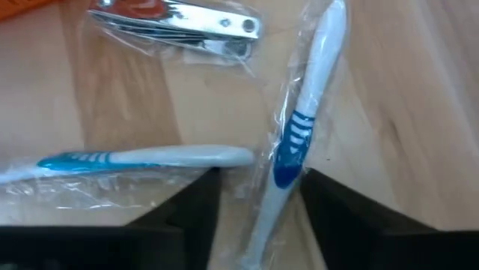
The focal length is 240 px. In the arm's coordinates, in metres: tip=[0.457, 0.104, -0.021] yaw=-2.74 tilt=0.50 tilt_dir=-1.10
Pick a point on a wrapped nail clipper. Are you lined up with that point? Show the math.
Wrapped nail clipper: at (187, 27)
Going straight down, the gripper lands at: (262, 177)
Error right in the image ≈ -0.031 m
Error up in the image ≈ 0.059 m
Image right, in the arm's axes = (cos(yaw), sin(yaw)) = (cos(-2.74), sin(-2.74)) = (-0.920, -0.391)
Image up, in the arm's axes = (-sin(yaw), cos(yaw)) = (0.391, -0.920)
Move = error right * image right + error up * image up = -0.031 * (-0.920, -0.391) + 0.059 * (0.391, -0.920) = (0.052, -0.042) m
Goal = tip + move = (0.457, 0.104) + (0.052, -0.042) = (0.509, 0.062) m
Distance to move = sqrt(0.052^2 + (-0.042)^2) = 0.067 m
Lined up (within 0.02 m)? 0.067 >= 0.02, so no
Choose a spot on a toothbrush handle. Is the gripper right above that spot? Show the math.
Toothbrush handle: at (278, 176)
Going straight down, the gripper lands at: (262, 177)
Error right in the image ≈ 0.005 m
Error up in the image ≈ 0.001 m
Image right, in the arm's axes = (cos(yaw), sin(yaw)) = (cos(-2.74), sin(-2.74)) = (-0.920, -0.391)
Image up, in the arm's axes = (-sin(yaw), cos(yaw)) = (0.391, -0.920)
Move = error right * image right + error up * image up = 0.005 * (-0.920, -0.391) + 0.001 * (0.391, -0.920) = (-0.004, -0.003) m
Goal = tip + move = (0.457, 0.104) + (-0.004, -0.003) = (0.453, 0.101) m
Distance to move = sqrt((-0.004)^2 + (-0.003)^2) = 0.005 m
Lined up (within 0.02 m)? 0.005 < 0.02, so yes
